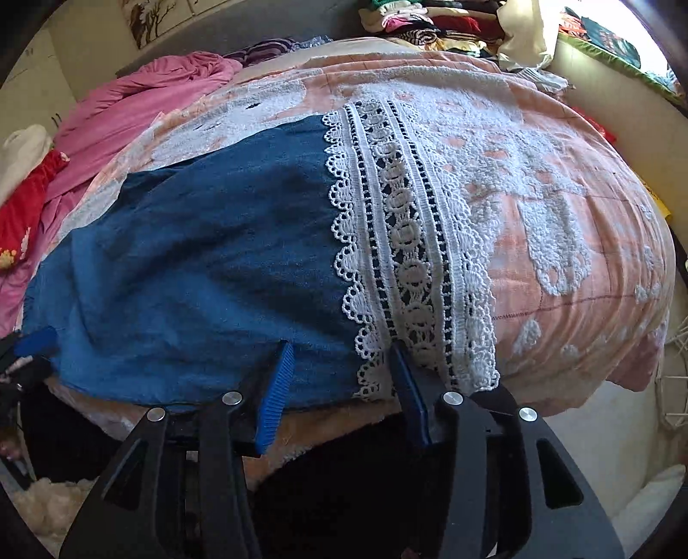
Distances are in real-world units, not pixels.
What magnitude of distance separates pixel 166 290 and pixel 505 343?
0.642 ft

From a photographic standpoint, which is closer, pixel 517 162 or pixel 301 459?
pixel 301 459

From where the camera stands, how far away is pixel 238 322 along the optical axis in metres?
0.12

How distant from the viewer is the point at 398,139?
0.14 meters

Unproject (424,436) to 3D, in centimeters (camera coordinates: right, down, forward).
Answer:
(2.3, 4.2, 6.1)

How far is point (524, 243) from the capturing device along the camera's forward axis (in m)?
0.12

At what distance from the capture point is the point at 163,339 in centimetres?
12.4

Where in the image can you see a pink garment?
[142, 99]

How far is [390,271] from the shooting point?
0.381ft

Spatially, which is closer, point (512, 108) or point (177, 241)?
point (177, 241)

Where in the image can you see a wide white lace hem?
[409, 240]

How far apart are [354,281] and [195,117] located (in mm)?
615

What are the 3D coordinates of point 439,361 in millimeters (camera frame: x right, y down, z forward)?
(40, 33, 100)

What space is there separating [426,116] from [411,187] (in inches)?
5.48

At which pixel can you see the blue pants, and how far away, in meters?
(206,267), 0.139 meters

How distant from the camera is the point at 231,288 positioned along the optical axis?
0.433 ft

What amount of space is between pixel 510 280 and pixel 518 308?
0.01 meters

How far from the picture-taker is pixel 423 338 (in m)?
0.11

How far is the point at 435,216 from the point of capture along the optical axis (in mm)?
115
